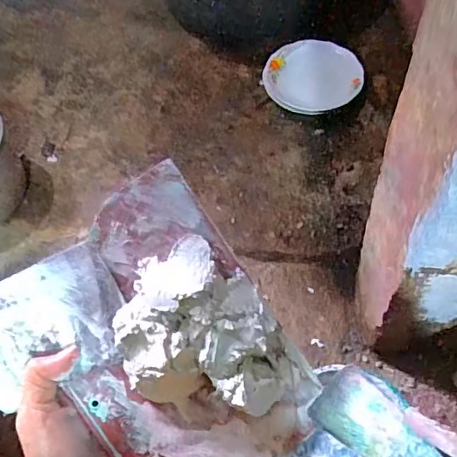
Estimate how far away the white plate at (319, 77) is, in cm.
108.9
